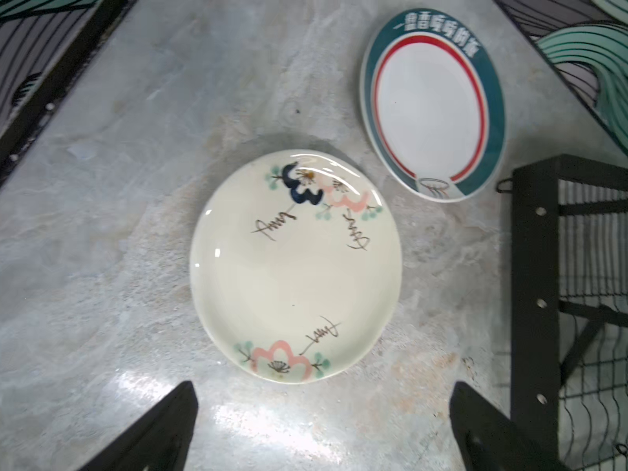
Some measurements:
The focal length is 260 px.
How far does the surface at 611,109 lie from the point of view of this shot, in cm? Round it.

43

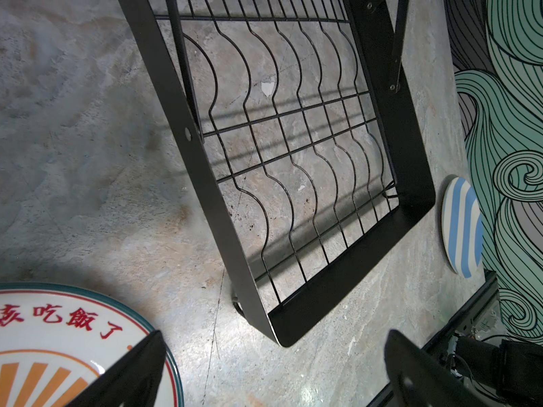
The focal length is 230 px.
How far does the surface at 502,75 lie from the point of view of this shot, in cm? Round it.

53

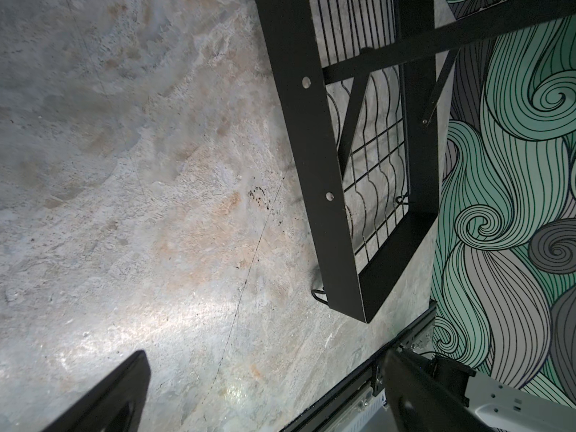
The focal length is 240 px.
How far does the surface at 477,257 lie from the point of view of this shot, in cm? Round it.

72

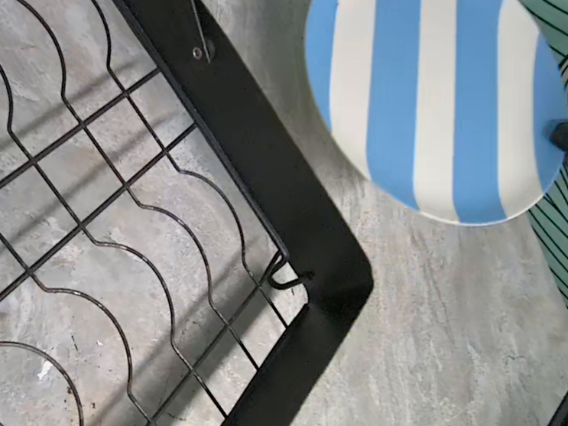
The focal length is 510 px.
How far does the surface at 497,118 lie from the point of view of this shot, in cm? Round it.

44

